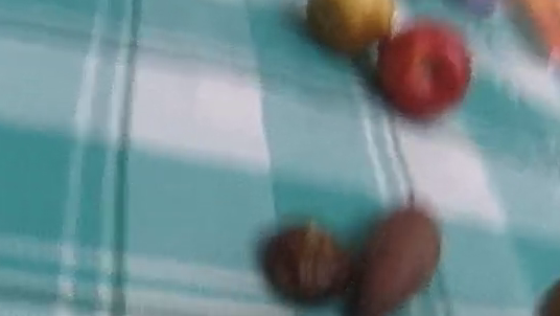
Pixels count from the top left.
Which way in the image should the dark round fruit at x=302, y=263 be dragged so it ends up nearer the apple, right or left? right
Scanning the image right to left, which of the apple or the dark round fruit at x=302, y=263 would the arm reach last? the dark round fruit
